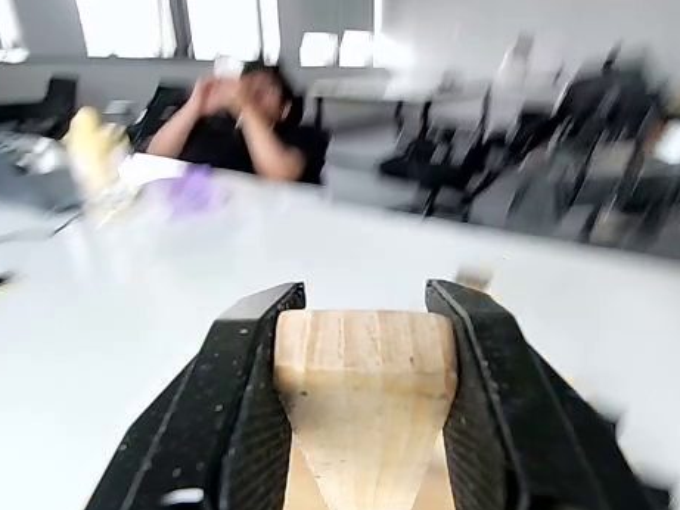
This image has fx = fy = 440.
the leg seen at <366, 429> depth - 84 mm
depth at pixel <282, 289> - 93 mm
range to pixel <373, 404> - 77 mm
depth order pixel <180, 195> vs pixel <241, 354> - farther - pixel <180, 195>
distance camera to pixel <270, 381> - 73 mm
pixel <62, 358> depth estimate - 454 mm
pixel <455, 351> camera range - 75 mm
